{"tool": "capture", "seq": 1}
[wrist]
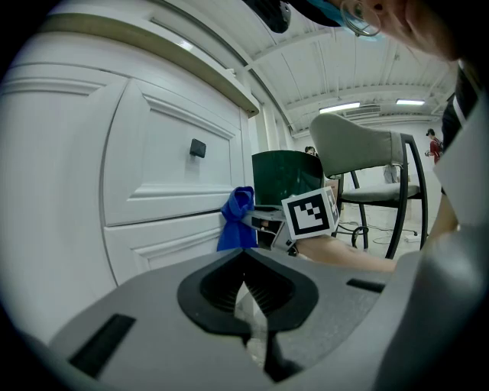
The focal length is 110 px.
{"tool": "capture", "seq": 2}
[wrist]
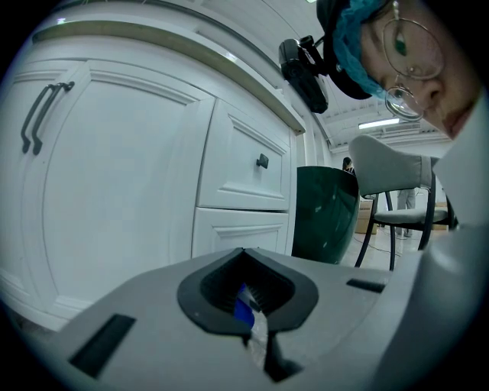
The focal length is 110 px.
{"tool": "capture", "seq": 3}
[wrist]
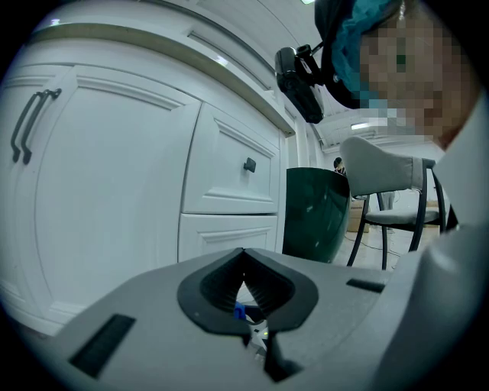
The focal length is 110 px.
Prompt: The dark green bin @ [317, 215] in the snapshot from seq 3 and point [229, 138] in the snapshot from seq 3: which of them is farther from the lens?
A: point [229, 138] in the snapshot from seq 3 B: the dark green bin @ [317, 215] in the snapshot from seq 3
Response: B

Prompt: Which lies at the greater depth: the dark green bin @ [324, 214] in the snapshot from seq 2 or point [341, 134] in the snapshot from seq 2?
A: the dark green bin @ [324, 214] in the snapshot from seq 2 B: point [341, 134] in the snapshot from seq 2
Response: B

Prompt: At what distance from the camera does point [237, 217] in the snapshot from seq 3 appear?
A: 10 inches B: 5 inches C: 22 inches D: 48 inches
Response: A

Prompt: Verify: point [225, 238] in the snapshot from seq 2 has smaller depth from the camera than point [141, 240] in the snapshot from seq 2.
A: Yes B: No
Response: B

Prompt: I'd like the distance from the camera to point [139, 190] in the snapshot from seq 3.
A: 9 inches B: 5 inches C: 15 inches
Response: B

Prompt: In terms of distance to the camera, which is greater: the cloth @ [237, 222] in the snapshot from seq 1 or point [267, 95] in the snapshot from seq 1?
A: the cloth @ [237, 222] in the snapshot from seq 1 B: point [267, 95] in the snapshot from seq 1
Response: B

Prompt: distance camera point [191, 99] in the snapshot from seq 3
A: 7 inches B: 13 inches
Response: A

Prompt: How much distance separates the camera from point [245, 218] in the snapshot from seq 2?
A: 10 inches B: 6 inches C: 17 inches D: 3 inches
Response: A

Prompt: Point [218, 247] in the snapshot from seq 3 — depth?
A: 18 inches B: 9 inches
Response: B

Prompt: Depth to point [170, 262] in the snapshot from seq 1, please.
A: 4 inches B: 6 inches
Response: B

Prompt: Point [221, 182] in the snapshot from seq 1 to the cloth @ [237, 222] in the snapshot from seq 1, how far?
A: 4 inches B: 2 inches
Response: A

